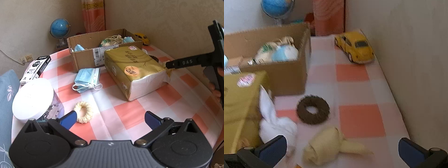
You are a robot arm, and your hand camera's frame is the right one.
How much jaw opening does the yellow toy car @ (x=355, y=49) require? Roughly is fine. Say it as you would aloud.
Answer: fifty-three millimetres
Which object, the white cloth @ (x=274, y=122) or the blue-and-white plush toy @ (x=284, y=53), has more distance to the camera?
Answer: the blue-and-white plush toy
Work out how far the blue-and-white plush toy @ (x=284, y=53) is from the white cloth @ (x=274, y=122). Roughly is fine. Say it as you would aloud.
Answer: one hundred nine millimetres
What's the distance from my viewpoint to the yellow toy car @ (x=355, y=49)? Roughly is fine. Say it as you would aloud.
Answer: three hundred fourteen millimetres
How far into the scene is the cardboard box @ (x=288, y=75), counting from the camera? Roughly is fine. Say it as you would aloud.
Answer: two hundred thirty-one millimetres
